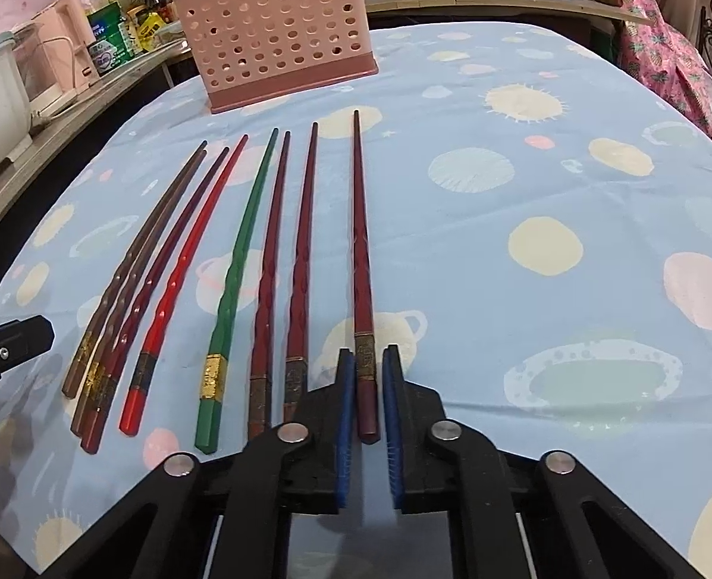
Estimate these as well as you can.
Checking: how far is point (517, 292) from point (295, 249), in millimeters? about 104 millimeters
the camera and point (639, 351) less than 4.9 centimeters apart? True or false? false
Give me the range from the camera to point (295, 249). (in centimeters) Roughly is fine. about 18 centimeters
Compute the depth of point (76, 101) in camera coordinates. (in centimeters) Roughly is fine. about 47 centimeters
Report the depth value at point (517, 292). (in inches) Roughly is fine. about 5 inches
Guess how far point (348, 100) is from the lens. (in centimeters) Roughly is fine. about 29 centimeters
